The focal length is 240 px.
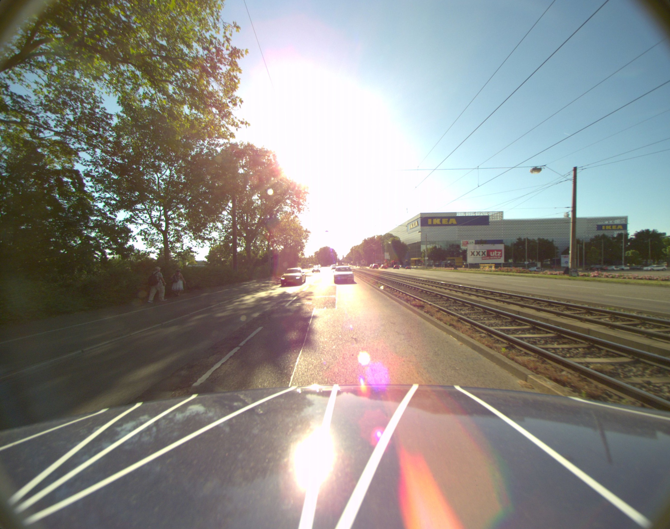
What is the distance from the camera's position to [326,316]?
7672mm

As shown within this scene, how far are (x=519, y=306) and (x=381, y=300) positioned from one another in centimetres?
493

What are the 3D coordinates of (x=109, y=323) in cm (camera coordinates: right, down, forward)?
(-714, 177, 741)

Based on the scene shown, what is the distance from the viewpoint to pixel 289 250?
5182 centimetres

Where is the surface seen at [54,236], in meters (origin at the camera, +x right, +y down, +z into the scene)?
(-9.67, -1.05, 8.06)

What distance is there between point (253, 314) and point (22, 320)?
20.5 feet

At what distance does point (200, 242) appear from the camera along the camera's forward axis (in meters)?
17.9

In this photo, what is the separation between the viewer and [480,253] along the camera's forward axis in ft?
174

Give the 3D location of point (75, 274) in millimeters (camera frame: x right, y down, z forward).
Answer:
(-10537, 288, 9516)

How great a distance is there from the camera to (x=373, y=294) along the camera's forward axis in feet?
39.8

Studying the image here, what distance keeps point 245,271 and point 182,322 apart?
1871 centimetres

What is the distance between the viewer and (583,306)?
350 inches

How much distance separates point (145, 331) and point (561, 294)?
1793 centimetres

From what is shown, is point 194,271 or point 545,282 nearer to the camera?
point 194,271

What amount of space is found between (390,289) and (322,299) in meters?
5.83

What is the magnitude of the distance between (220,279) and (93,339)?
1392cm

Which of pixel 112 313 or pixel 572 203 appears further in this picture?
pixel 572 203

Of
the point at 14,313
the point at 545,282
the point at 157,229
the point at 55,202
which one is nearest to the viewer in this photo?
the point at 14,313

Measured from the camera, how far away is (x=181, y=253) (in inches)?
645

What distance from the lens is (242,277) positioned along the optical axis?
24075 millimetres

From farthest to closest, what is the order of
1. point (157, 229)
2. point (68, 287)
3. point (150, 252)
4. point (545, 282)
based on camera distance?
point (545, 282)
point (150, 252)
point (157, 229)
point (68, 287)

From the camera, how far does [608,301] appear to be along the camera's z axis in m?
9.96

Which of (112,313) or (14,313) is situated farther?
(112,313)
